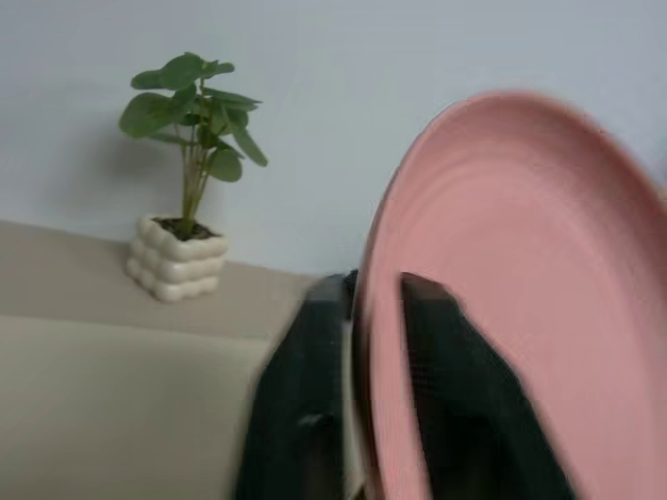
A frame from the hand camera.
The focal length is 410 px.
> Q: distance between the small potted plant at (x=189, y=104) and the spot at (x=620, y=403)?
about 424 mm
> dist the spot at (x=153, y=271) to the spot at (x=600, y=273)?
about 443 mm
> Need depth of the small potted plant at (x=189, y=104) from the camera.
about 418 mm
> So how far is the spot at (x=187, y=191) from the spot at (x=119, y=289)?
about 137 mm
